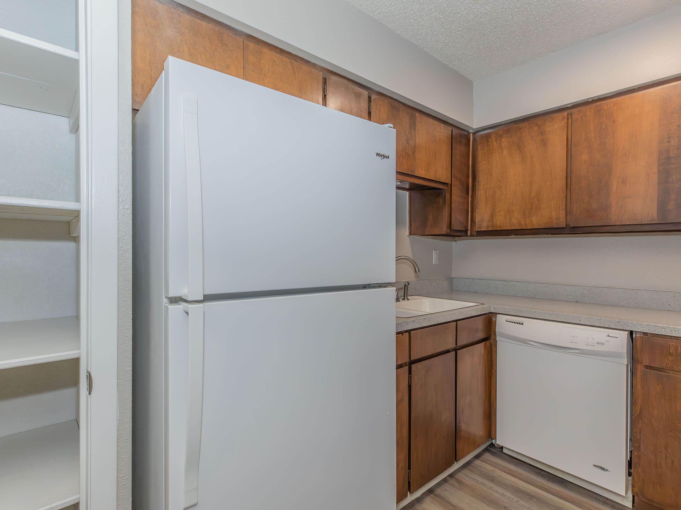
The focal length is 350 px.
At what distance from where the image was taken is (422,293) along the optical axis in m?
2.63

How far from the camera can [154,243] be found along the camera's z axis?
0.99 metres

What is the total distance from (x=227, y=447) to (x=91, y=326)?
19.0 inches

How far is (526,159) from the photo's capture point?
7.55ft

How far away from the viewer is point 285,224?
3.31 feet

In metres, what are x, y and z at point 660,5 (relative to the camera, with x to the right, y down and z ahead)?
(1.63, -1.27, 1.77)

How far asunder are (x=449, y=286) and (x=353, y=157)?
201 cm

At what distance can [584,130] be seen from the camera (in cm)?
206

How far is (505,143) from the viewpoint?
95.1 inches

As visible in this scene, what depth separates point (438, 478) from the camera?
184 cm

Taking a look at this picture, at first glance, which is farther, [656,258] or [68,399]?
[656,258]

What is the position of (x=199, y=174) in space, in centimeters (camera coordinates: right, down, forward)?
(-34, -20, 86)

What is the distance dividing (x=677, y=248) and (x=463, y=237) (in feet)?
4.18

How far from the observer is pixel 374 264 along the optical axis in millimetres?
1258

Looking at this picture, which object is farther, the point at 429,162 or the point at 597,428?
the point at 429,162

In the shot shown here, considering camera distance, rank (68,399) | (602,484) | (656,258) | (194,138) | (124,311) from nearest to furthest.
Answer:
(194,138) → (124,311) → (68,399) → (602,484) → (656,258)

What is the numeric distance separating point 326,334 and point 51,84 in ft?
3.68

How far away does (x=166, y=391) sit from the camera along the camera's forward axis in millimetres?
861

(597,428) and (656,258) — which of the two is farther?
(656,258)

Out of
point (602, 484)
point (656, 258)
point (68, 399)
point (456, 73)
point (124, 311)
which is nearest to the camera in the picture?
point (124, 311)

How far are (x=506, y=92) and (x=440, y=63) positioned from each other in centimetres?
52

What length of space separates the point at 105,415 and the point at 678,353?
2182mm

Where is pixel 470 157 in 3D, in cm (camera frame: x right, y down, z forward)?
(96, -73, 260)
